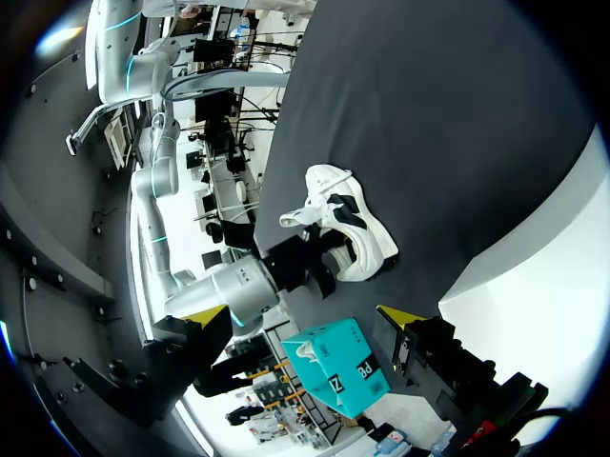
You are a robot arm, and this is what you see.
point [336, 300] distance from viewpoint: 0.60 m
depth to the sneaker at [344, 223]: 0.36 m
measured depth of point [199, 215]: 3.49 m
point [286, 359]-point [184, 139] closer to camera: point [286, 359]
camera range to point [251, 174]: 3.75 m
point [294, 138] distance from viewpoint: 0.57 m
